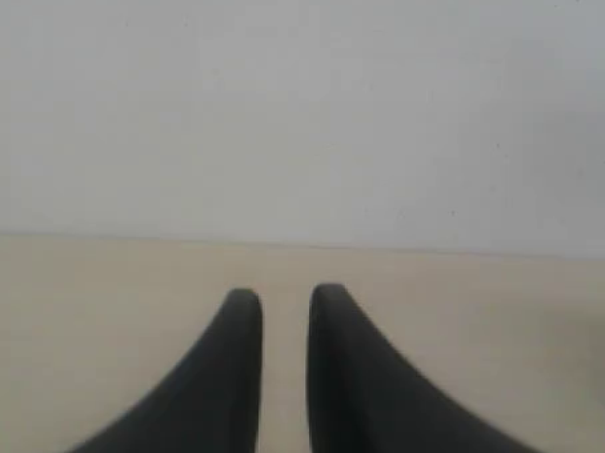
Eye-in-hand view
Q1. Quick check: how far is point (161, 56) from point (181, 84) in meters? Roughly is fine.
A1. 0.03

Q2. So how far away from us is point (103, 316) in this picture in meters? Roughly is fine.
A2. 0.56

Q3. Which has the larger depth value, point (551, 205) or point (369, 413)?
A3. point (551, 205)

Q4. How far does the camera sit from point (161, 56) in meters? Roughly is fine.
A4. 0.63

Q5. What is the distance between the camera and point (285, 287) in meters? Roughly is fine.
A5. 0.62

